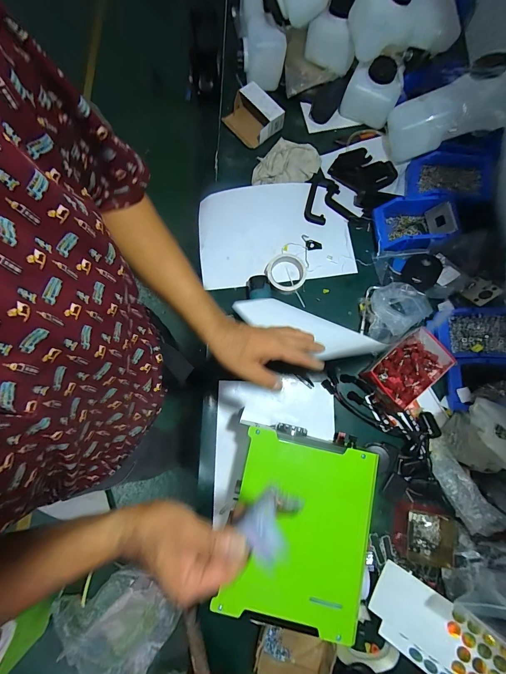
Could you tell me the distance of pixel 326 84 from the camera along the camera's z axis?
818mm

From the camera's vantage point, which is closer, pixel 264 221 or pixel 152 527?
pixel 152 527

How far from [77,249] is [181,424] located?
0.84 m

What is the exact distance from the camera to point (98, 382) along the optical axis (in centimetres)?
30.1

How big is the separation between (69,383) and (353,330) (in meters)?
0.59

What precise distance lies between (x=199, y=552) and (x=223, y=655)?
0.58 m

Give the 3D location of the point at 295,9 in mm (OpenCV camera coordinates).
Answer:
(115, -896, 838)

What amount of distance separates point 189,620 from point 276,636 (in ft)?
0.58

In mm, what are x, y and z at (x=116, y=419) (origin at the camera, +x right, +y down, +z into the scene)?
(-165, 100, 370)

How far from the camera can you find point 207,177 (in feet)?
5.88

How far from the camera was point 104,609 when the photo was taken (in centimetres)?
95.6

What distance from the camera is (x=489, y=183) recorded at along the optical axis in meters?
0.80

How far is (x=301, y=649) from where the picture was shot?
60.2 cm

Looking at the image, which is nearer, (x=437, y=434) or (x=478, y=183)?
(x=437, y=434)

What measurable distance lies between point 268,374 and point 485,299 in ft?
2.02

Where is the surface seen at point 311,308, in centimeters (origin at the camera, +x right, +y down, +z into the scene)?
(14.4, -7.2, 76.1)

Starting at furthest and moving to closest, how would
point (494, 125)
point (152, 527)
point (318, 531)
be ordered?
point (494, 125)
point (318, 531)
point (152, 527)

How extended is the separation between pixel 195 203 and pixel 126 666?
214.1 cm

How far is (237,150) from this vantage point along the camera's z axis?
83.0 centimetres

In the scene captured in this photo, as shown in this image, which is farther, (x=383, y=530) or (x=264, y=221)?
(x=264, y=221)

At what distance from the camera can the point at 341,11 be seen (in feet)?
2.31

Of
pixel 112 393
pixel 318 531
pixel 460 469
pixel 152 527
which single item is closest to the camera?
pixel 152 527

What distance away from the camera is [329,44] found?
0.77 metres
